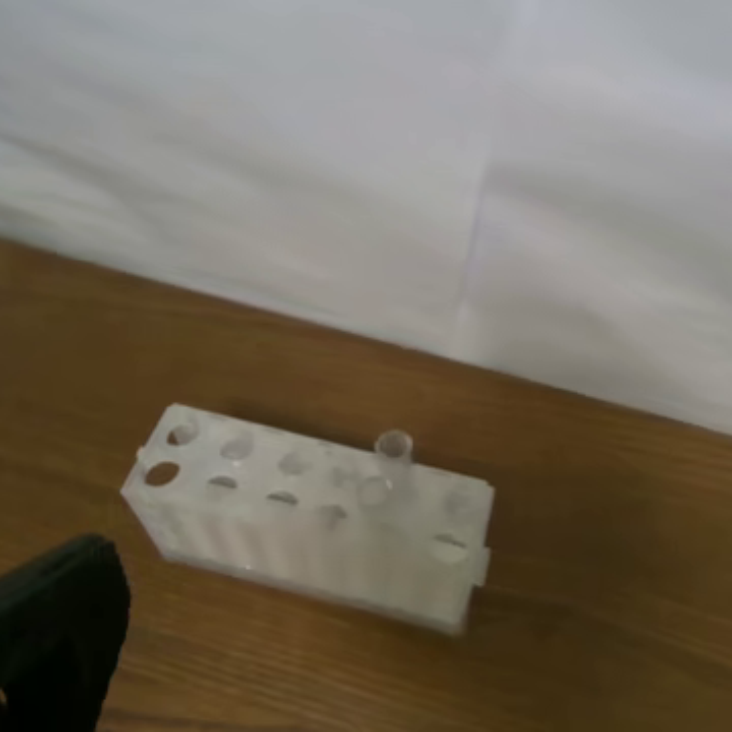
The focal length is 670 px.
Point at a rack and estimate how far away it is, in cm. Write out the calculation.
Position in the image: (255, 517)
Opposite edges: (137, 457), (489, 550)
Apparent size = sqrt((489 - 137)^2 + (550 - 457)^2) = 364 px
Real size ≈ 18.2 cm
Depth = focal length * real size / apparent size = 670 * 18.2 / 364 = 33.5 cm
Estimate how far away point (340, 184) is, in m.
0.404
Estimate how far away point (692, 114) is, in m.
0.319
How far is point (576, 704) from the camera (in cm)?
36.8
